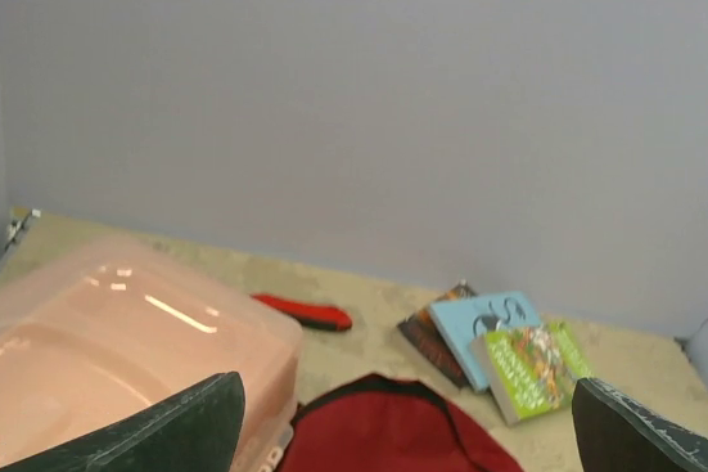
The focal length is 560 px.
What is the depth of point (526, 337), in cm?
83.8
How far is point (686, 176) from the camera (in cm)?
88.6
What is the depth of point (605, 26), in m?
0.709
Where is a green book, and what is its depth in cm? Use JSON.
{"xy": [531, 360], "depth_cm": 81.7}
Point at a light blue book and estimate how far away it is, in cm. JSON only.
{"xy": [478, 315], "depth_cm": 86.7}
